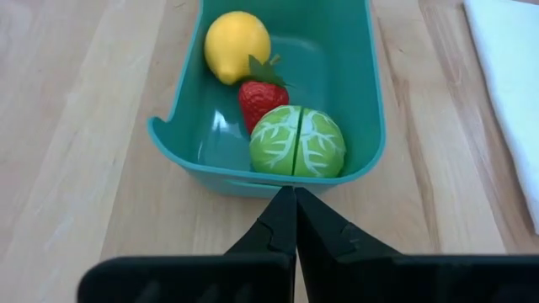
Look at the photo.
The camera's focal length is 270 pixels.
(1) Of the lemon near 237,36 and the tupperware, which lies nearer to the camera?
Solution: lemon
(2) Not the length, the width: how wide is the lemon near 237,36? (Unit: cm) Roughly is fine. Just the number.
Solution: 4
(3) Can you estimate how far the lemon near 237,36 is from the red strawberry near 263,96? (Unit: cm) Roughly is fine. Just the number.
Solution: 4
